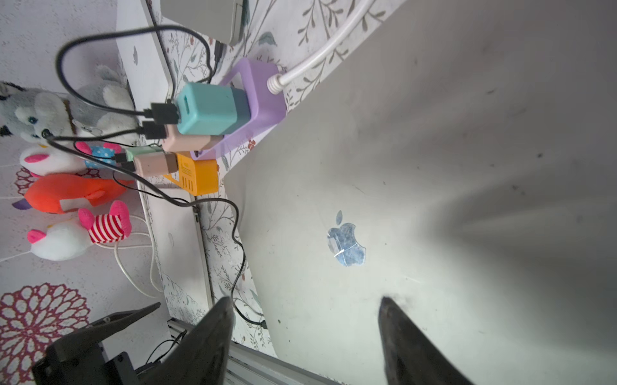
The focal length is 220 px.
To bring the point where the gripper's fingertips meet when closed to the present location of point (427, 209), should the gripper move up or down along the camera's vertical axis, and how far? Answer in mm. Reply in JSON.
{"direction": "up", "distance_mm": 40}

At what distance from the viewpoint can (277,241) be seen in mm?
217

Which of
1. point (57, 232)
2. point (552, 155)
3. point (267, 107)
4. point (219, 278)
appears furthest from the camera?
point (57, 232)

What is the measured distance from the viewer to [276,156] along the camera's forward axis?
0.197 metres

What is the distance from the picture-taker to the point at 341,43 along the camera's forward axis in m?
0.151

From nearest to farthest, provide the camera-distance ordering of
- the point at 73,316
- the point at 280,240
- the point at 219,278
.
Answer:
the point at 280,240
the point at 219,278
the point at 73,316

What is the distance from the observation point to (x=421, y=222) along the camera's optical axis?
0.404 feet

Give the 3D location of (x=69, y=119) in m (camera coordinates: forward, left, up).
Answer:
(0.487, 0.537, 0.146)

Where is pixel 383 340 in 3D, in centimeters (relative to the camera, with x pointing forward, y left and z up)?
(9.2, -3.3, -6.1)

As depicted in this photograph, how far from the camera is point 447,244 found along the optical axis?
11.7cm

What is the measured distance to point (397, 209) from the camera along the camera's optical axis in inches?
5.15

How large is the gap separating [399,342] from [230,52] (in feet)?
0.920

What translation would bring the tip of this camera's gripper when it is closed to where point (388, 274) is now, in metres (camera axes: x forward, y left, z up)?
(0.048, -0.054, -0.003)

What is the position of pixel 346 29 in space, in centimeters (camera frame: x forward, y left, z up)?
(14.2, -2.7, 9.7)

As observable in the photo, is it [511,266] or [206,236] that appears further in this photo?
[206,236]

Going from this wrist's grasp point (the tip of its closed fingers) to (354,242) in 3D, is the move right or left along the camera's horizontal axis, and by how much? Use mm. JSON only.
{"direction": "right", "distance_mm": 35}

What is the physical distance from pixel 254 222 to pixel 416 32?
20.6 cm

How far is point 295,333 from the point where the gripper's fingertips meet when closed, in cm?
15.6

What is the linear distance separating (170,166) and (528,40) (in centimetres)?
37.0

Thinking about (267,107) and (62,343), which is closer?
(267,107)

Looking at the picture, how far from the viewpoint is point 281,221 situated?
20.8 cm

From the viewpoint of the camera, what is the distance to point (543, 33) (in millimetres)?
83

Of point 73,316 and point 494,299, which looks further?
point 73,316

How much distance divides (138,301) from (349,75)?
0.887m

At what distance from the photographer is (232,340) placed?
15.05 inches

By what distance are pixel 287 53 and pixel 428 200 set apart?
0.157 m

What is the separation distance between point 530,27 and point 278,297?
255mm
